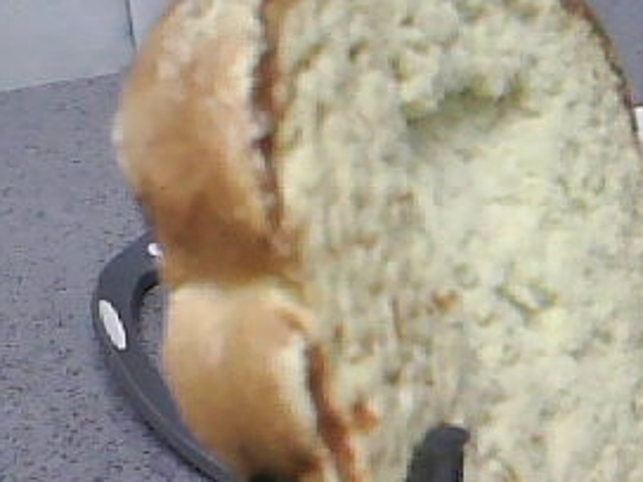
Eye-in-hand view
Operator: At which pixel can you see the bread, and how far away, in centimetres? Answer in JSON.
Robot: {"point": [488, 313], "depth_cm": 14}
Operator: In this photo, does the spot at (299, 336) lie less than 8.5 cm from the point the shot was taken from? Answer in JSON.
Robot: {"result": false}
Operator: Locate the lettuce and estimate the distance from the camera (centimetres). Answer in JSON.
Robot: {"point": null, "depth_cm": null}
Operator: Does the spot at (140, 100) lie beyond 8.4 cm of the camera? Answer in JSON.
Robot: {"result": true}
